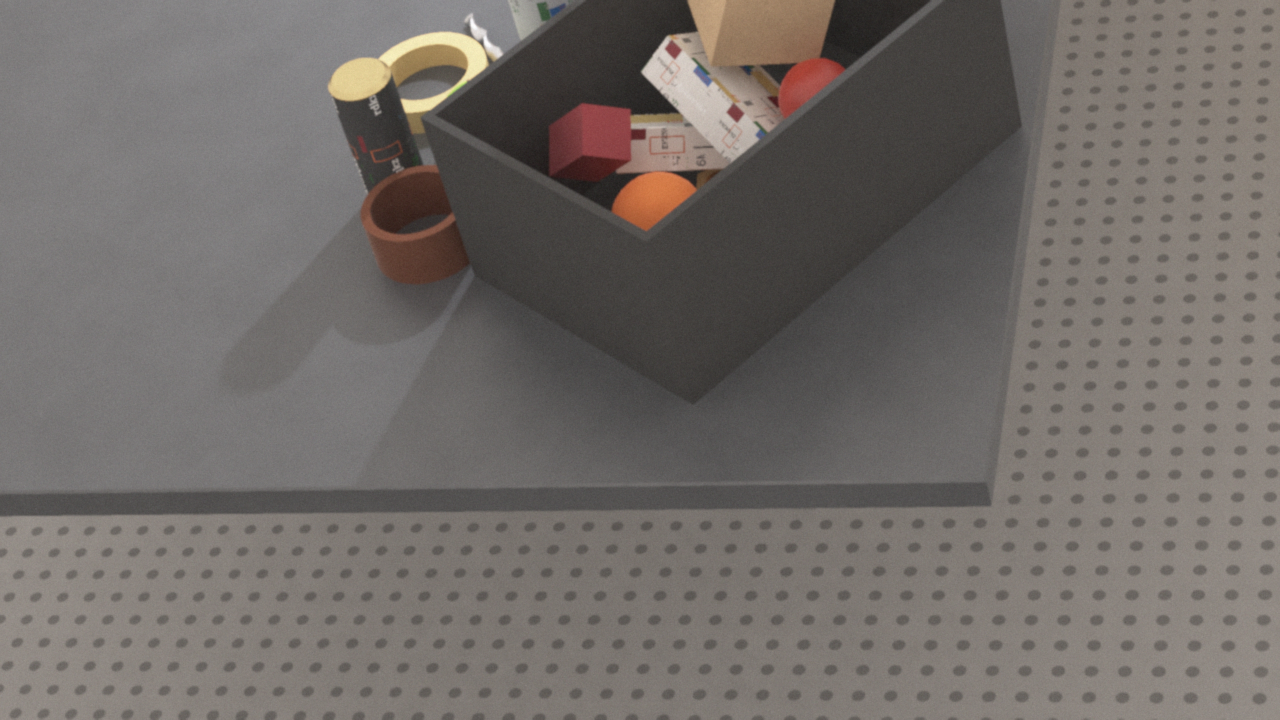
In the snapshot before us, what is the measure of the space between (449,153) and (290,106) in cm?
37.4

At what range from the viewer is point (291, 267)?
2.552 m

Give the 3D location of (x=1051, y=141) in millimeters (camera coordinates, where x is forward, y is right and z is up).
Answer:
(3483, 468, 248)

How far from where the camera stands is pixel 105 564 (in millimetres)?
3322

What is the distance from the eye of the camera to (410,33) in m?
2.751

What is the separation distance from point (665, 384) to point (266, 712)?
932 millimetres

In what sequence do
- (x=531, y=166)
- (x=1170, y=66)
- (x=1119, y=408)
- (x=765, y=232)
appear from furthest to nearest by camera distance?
(x=1170, y=66) → (x=1119, y=408) → (x=531, y=166) → (x=765, y=232)

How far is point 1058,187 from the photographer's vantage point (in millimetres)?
3425

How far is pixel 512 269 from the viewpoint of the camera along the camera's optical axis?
242.9 cm

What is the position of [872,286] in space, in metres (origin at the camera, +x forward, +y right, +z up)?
(2.384, 0.181, 0.057)

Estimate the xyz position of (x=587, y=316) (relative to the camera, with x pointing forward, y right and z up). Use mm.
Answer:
(2377, -41, 34)

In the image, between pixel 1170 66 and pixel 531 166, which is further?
pixel 1170 66

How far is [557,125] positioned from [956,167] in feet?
1.049

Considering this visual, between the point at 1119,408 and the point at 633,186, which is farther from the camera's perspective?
the point at 1119,408

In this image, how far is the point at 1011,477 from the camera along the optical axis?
312.8 cm

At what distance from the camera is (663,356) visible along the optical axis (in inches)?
91.26

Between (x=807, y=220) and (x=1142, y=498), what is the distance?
85.8 cm

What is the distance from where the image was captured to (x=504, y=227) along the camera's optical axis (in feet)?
7.841

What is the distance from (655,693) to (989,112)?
2.714 feet

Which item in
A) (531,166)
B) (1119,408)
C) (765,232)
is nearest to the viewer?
(765,232)

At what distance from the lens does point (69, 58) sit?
283.7 cm

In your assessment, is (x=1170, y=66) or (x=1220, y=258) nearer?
(x=1220, y=258)

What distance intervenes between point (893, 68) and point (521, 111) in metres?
0.308
